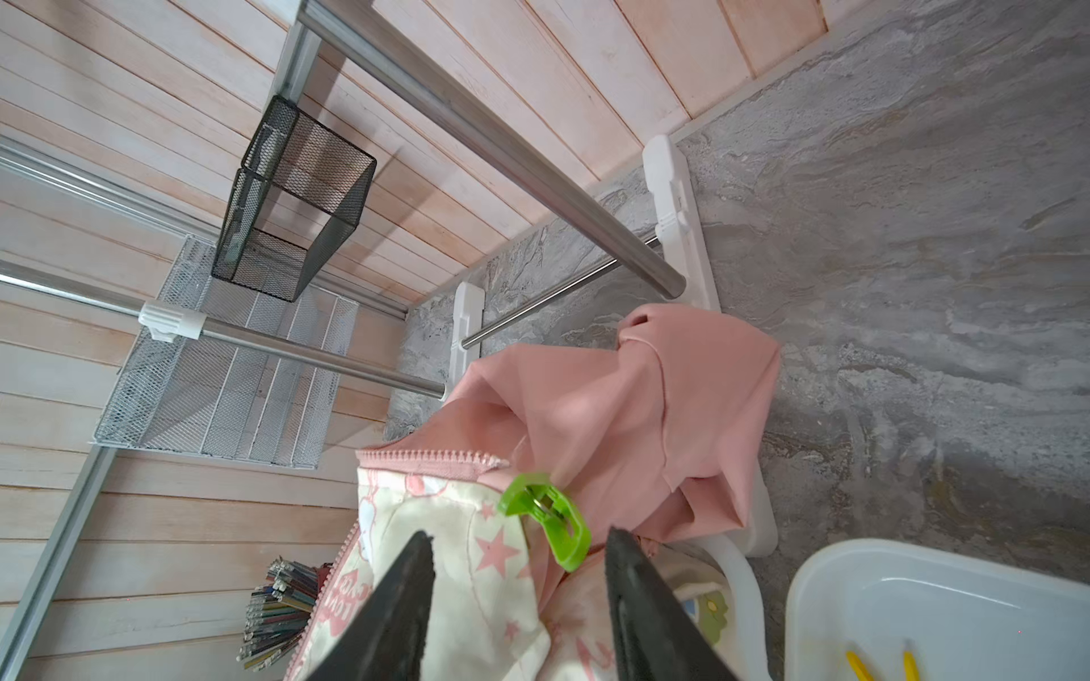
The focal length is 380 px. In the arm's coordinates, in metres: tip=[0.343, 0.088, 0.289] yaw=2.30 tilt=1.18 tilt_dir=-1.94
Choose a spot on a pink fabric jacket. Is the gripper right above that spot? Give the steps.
Pink fabric jacket: at (649, 391)
Where the gripper would land: (796, 561)
Error right in the image ≈ -0.006 m
Error up in the image ≈ 0.065 m
Image right, in the arm's axes = (cos(yaw), sin(yaw)) = (cos(2.30), sin(2.30)) = (-0.666, 0.746)
Image up, in the arm's axes = (-sin(yaw), cos(yaw)) = (-0.746, -0.666)
Move = error right × image right + error up × image up = -0.006 × (-0.666, 0.746) + 0.065 × (-0.746, -0.666) = (-0.044, -0.048) m
Goal = tip + move = (0.343, 0.088) + (-0.044, -0.048) = (0.299, 0.040) m
Distance to move = √((-0.044)² + (-0.048)²) = 0.065 m
Lined up (within 0.02 m)? 0.065 ≥ 0.02, so no
